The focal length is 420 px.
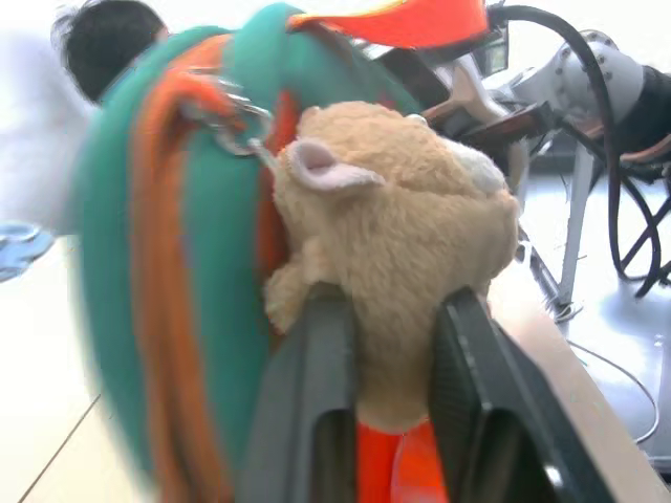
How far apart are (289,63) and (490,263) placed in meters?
0.077

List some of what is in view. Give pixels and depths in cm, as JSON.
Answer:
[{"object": "plush toy", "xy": [403, 231], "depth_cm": 8.1}]

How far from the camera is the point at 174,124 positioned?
94 mm

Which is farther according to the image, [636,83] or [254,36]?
[636,83]

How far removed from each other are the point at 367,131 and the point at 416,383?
5.4 centimetres

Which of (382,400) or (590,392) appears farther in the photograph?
(590,392)

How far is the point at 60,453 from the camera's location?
0.306 m

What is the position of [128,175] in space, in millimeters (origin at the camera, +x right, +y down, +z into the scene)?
(-47, -18, 93)

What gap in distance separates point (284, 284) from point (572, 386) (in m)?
0.314

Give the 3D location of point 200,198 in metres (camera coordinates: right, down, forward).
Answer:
(-0.030, -0.012, 0.093)

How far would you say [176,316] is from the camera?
0.094 meters

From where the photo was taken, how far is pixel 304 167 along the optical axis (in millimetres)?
86

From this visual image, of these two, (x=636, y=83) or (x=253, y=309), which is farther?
(x=636, y=83)

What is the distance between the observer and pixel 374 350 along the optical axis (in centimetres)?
7.7

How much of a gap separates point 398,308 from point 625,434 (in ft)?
0.974

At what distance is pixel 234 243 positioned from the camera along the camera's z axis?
0.310ft

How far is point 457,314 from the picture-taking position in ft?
0.245

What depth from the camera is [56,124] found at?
0.840m
